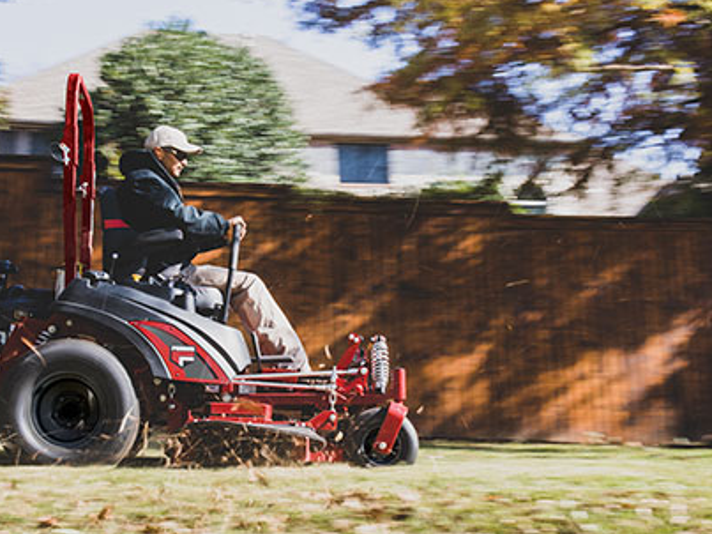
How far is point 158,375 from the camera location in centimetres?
571

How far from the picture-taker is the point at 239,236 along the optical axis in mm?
6040

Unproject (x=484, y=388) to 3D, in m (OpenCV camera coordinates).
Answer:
(1.19, 1.12, 9.94)

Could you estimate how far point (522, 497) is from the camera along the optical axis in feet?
15.2

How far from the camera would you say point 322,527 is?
13.6 ft

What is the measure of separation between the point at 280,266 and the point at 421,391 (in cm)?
173

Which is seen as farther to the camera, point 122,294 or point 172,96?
point 172,96

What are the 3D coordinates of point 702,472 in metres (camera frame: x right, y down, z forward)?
(1.94, 1.15, 6.10)

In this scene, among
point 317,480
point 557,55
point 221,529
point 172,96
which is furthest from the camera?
point 172,96

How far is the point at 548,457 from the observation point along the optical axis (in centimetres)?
832

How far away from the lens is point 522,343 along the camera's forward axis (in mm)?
10049

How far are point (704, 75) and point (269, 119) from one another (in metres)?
6.36

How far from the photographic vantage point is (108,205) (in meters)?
6.06

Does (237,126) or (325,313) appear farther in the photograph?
(237,126)

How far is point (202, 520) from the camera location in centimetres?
412

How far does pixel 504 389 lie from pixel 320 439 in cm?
438

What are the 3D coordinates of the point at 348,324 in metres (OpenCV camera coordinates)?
(-0.07, 0.52, 9.71)

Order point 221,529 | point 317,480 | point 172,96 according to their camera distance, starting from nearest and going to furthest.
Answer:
point 221,529, point 317,480, point 172,96

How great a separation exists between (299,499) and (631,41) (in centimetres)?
627

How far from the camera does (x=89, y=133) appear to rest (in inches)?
251

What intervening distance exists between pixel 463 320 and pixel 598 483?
15.9 ft

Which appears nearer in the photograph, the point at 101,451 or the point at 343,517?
the point at 343,517

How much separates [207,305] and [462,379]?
4281 mm
